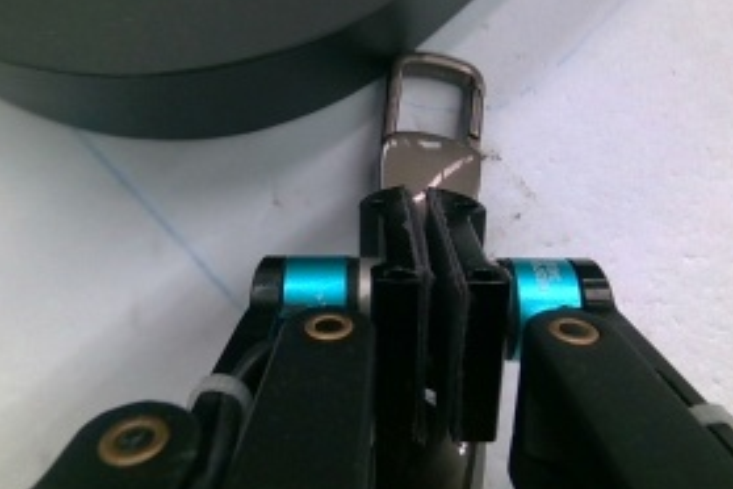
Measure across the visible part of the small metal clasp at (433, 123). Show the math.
Actual size ≈ 2.2 cm
Endpoints: (385, 120), (482, 128)
Size in pixels = sqrt((482 - 385)^2 + (128 - 120)^2) = 97 px
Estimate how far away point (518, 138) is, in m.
0.129
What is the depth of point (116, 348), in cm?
11.1
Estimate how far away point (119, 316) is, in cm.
11.3
